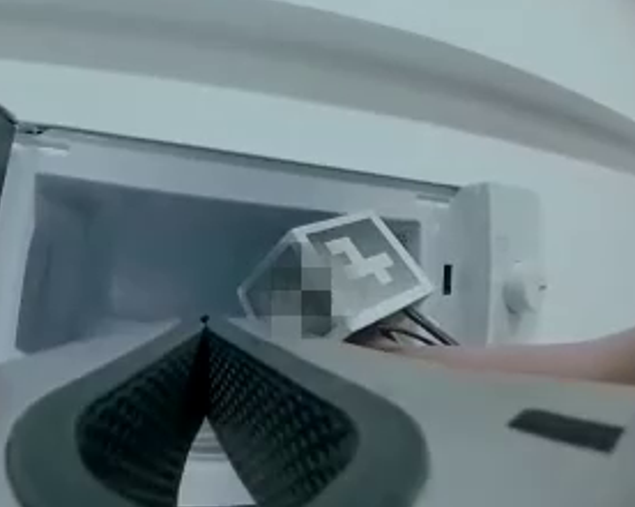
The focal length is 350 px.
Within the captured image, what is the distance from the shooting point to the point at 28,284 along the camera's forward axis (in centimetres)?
16.4

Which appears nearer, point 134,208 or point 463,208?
point 134,208

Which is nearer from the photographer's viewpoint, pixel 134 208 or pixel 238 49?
pixel 134 208

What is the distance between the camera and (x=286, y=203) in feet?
0.74

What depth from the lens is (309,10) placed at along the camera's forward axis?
0.63 m

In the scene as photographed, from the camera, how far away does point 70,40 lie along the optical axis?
52.9 cm

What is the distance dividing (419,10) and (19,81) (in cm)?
96.7

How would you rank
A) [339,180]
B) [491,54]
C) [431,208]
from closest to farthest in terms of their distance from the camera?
[339,180] → [431,208] → [491,54]

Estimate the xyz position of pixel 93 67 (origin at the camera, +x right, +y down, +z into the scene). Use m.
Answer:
(-0.467, -0.389, 0.560)

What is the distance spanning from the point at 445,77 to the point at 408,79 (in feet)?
0.38

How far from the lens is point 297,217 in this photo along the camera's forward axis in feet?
0.76

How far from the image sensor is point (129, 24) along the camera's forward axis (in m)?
0.58

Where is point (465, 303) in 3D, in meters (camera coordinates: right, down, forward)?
(0.113, 0.040, 0.282)

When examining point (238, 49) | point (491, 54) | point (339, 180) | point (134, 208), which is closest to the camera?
point (134, 208)

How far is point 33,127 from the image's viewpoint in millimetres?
143

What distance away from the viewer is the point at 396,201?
26.4 centimetres

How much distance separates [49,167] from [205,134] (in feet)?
1.85

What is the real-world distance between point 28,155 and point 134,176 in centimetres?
6.6

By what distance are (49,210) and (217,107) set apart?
1.979ft

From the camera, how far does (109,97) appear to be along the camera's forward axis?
582 mm

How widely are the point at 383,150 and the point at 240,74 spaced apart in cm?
39.1

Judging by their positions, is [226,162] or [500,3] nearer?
[226,162]

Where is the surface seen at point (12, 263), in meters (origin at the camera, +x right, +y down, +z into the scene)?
(-0.169, 0.017, 0.152)
